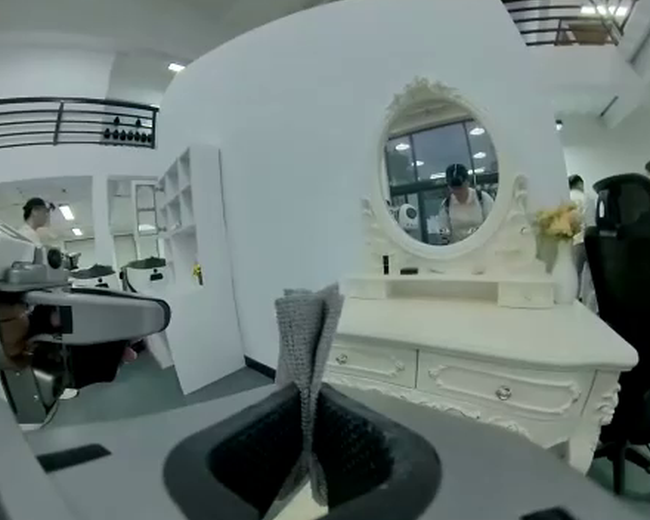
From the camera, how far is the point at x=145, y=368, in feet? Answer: 5.4
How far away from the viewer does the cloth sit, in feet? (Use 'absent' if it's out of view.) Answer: 0.3
